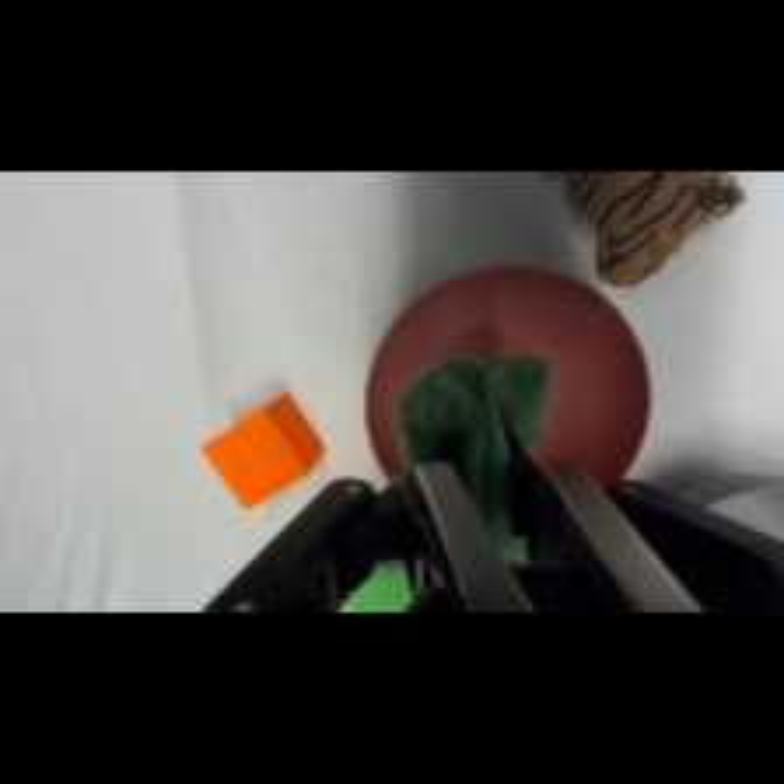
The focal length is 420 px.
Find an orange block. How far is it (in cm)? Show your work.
Position in the image: (274, 446)
Opposite edges: (244, 420), (287, 484)
Span in pixels = sqrt((287 - 244)^2 + (484 - 420)^2) = 77 px
Real span: about 5.3 cm
Depth = focal length * real span / span in pixels = 420 * 5.3 / 77 = 28.9 cm
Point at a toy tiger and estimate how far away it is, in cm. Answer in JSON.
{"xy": [642, 218], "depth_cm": 23.6}
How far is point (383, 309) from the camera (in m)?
0.32
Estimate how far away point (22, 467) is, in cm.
36.6
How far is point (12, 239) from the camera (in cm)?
33.0
